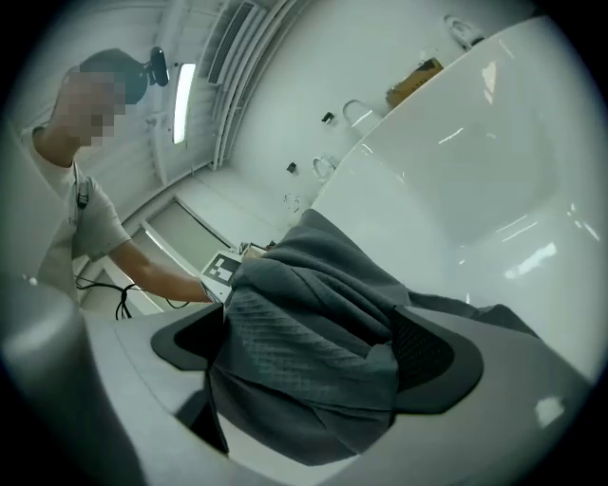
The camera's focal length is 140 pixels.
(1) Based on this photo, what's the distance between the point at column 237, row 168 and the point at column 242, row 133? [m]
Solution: Estimated: 0.888 m.
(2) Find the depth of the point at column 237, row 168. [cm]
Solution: 304.1 cm.
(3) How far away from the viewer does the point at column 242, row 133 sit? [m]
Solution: It's roughly 2.361 m from the lens.
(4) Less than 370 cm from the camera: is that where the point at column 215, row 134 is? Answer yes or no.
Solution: Yes
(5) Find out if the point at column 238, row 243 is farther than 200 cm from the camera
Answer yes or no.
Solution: Yes
